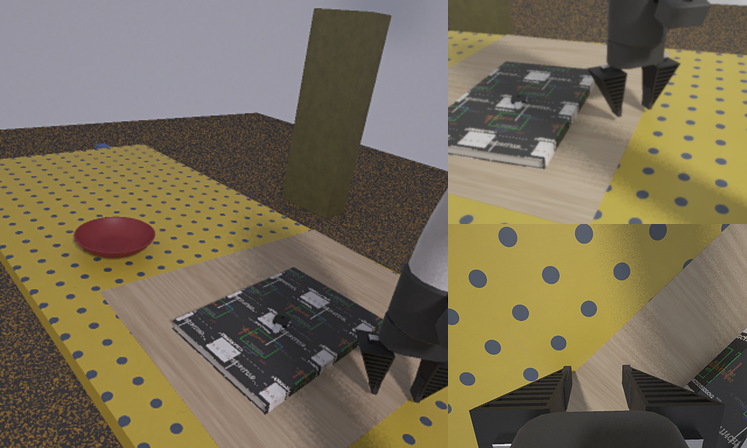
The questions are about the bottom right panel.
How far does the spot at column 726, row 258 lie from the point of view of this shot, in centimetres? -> approximately 13.1 cm
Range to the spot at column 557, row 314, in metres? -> approximately 0.136 m
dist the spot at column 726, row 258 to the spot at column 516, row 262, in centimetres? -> approximately 15.0 cm
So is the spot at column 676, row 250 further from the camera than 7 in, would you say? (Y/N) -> N
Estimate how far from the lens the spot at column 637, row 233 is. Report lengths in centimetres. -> approximately 12.4 cm
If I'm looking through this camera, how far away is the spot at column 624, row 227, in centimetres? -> approximately 12.3 cm
